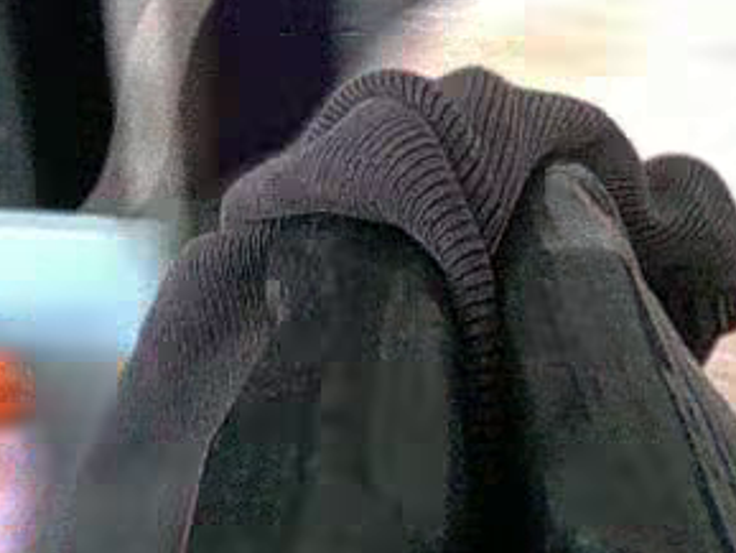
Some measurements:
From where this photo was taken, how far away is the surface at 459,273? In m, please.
The depth is 0.076 m.
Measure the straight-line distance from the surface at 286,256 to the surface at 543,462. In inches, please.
Best guess: 1.1 in.
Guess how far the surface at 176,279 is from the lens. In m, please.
Approximately 0.096 m.
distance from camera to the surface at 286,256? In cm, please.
I'd estimate 8.0 cm.
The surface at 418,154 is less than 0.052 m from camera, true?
no
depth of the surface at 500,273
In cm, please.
Its depth is about 7.8 cm.
